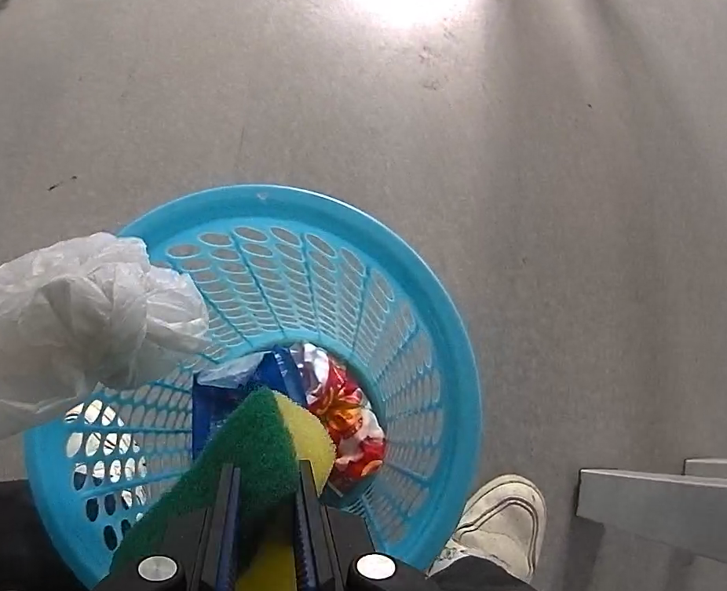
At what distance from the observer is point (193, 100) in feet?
1.993

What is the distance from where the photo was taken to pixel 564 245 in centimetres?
54.3

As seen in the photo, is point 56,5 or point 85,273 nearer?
point 85,273

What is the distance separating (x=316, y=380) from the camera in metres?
0.454

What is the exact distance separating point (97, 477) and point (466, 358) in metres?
0.254

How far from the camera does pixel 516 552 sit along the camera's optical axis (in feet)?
1.310

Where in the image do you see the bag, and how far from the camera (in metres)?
[46, 334], 0.115 metres

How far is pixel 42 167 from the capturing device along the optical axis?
1.919ft

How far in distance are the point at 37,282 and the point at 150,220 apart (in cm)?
17.0

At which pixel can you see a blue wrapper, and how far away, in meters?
[215,397], 0.405 meters

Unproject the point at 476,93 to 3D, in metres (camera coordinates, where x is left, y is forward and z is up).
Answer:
(-0.162, 0.605, 0.273)

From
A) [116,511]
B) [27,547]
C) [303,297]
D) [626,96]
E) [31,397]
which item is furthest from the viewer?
[626,96]

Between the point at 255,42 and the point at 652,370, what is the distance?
2.243ft

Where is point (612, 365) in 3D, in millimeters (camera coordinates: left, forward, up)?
(-292, 502, -69)

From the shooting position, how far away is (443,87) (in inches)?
23.94

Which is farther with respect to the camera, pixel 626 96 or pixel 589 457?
pixel 626 96

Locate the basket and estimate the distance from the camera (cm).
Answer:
(454,366), 25.4 cm

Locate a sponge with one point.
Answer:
[266,446]

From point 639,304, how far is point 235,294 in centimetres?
46.6

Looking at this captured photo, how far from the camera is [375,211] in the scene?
55.3 centimetres

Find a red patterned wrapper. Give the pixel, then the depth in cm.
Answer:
(348, 434), 43.8 cm

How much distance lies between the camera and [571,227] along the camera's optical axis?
0.550m
